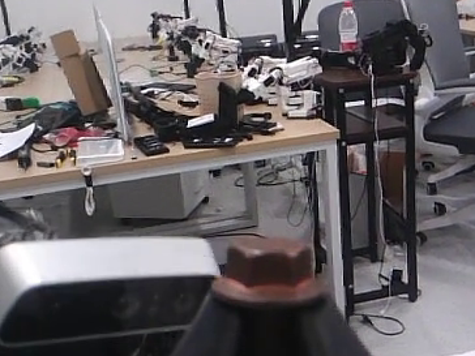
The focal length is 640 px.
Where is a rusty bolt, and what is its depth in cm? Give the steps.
Position in the image: (269, 270)
Edges: (226, 270), (312, 270)
Span in the image = 312 - 226 = 86 px
Physical span ≈ 1.5 cm
Depth = focal length × physical span / span in the image = 640 × 1.5 / 86 = 11.2 cm
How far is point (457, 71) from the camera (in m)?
2.46
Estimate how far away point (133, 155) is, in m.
1.69
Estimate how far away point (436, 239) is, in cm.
267.2
